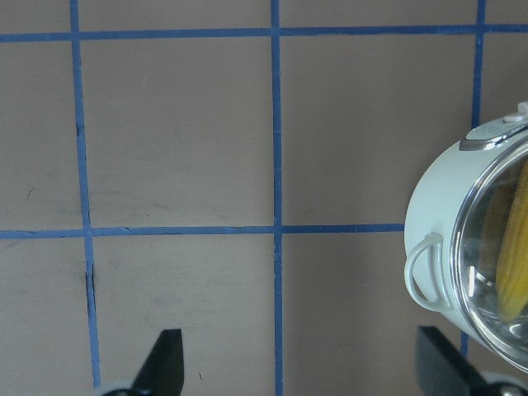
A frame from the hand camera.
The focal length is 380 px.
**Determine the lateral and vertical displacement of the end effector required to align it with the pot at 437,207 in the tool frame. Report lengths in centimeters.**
15.7 cm right and 2.6 cm up

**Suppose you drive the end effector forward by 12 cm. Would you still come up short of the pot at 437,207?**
yep

